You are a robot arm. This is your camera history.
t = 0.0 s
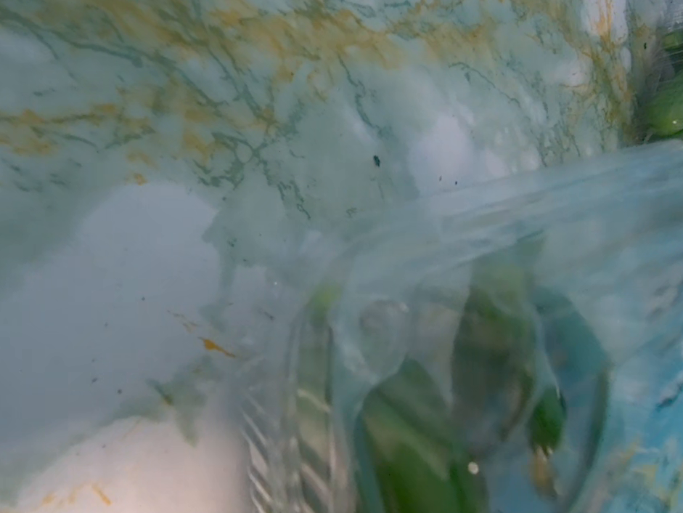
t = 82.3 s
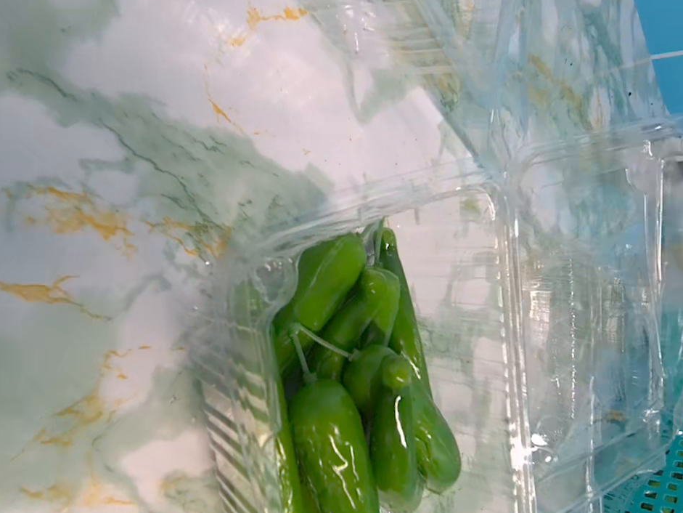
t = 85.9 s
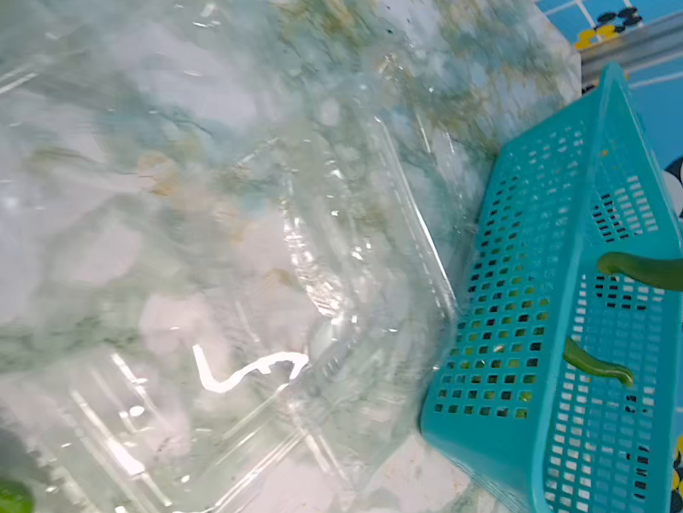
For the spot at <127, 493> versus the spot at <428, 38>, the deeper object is the spot at <428, 38>.
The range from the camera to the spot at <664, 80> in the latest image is 65.7 cm.
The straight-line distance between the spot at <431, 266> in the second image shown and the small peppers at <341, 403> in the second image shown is 11.8 cm.
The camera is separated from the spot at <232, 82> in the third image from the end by 12.2 cm.
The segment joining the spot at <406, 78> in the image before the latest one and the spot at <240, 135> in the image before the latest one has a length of 10.2 cm.
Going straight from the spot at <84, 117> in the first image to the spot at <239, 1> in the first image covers 4.8 cm.
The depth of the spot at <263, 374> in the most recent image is 27.0 cm.
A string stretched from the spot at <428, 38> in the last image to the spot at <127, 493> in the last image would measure 37.7 cm.
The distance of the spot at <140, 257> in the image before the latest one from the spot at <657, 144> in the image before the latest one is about 57.3 cm.
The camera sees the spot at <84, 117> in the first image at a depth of 9.9 cm.
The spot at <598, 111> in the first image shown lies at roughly 26.0 cm from the camera.
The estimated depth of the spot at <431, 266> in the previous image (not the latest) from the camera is 25.9 cm.
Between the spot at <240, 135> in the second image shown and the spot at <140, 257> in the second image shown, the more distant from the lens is the spot at <240, 135> in the second image shown.
